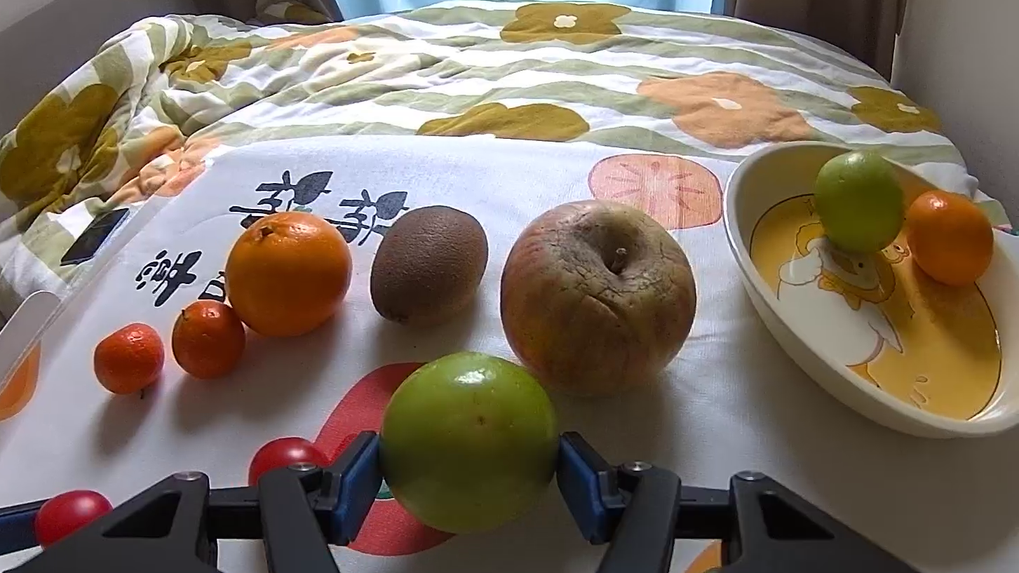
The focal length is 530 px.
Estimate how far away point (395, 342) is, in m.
0.228
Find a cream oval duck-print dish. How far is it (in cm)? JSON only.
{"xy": [858, 337], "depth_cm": 18.6}
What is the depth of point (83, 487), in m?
0.189
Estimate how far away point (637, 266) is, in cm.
16.8
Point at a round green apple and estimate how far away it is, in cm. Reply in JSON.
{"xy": [469, 441], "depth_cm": 11.6}
